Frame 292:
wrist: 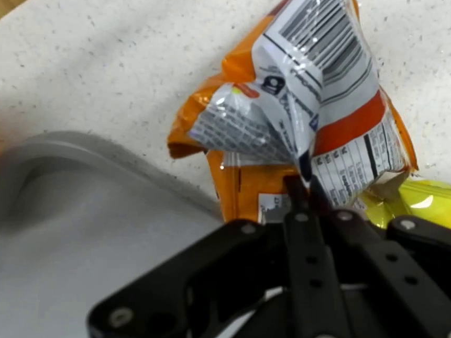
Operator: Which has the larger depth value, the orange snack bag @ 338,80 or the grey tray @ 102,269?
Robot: the grey tray
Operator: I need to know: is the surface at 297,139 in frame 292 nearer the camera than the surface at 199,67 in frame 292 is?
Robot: yes
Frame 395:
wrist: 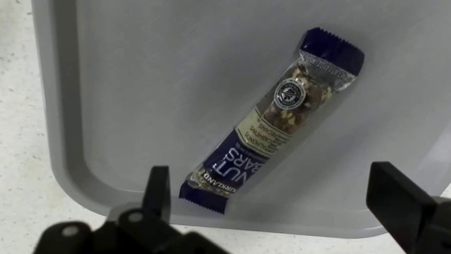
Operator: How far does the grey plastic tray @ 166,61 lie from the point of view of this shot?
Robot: approx. 23.6 cm
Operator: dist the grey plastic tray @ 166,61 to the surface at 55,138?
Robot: approx. 9.4 cm
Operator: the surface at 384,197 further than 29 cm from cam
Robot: no
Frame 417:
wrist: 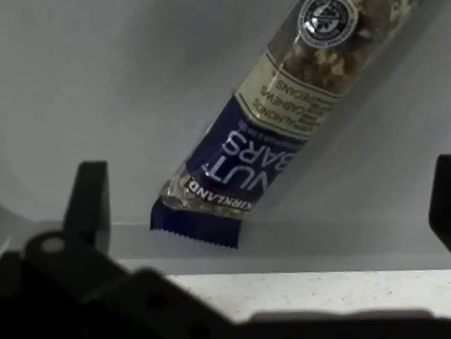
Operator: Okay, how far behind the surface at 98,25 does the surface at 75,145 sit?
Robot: approx. 3.8 cm
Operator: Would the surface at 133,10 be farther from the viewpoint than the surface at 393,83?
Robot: no
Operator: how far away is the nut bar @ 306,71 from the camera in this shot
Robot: approx. 21.2 cm
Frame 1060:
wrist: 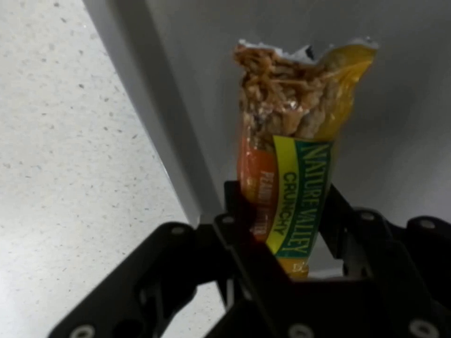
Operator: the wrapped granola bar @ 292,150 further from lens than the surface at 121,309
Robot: yes
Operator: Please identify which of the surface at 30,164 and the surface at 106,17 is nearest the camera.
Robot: the surface at 106,17
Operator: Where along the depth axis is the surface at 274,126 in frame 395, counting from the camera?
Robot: approx. 24.9 cm
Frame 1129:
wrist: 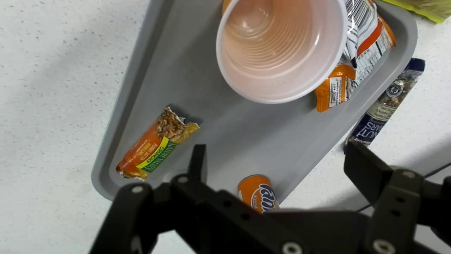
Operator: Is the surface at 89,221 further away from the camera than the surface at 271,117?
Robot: yes
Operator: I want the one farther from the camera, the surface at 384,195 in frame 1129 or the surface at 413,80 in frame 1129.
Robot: the surface at 413,80 in frame 1129
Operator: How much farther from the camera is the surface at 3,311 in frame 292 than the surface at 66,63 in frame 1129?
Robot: 4.8 cm
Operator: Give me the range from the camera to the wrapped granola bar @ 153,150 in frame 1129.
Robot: approx. 33.4 cm
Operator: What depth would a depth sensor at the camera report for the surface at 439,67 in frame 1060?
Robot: approx. 16.9 cm
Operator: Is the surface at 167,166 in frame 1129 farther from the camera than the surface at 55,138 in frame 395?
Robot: yes
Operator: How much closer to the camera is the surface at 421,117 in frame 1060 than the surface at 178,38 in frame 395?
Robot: 4.1 cm
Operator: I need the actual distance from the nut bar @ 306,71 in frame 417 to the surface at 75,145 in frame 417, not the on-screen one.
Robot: approx. 10.1 cm
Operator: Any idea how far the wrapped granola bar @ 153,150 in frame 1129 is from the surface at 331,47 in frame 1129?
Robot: approx. 24.1 cm
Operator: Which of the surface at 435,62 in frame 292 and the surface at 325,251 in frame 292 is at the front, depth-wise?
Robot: the surface at 325,251 in frame 292
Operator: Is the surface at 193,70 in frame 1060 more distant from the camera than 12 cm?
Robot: yes
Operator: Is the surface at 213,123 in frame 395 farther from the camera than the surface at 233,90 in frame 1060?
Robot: yes
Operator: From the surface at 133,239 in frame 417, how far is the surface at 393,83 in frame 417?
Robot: approx. 13.4 cm
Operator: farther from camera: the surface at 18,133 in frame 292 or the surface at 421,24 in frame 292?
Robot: the surface at 18,133 in frame 292
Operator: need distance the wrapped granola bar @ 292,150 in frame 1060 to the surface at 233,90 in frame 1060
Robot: approx. 5.9 cm
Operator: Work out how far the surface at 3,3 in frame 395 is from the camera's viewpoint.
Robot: approx. 20.9 cm
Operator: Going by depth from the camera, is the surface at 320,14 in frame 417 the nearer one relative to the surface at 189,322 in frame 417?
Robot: no
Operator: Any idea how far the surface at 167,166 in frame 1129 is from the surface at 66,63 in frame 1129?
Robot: approx. 18.8 cm
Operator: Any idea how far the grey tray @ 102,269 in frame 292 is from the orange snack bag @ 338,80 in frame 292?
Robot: approx. 23.6 cm
